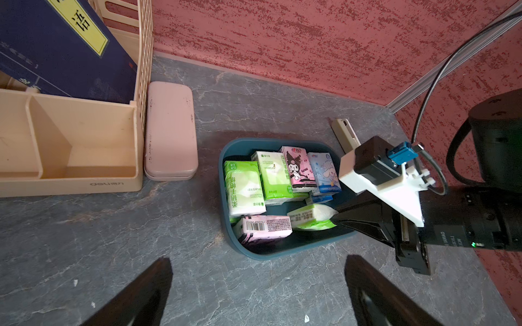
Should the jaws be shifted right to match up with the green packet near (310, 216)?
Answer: yes
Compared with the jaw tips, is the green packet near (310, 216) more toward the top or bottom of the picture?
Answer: top
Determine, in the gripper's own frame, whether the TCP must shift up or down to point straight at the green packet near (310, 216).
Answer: down
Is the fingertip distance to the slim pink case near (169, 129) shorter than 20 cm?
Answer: no
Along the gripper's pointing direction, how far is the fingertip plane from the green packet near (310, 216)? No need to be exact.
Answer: 14 cm
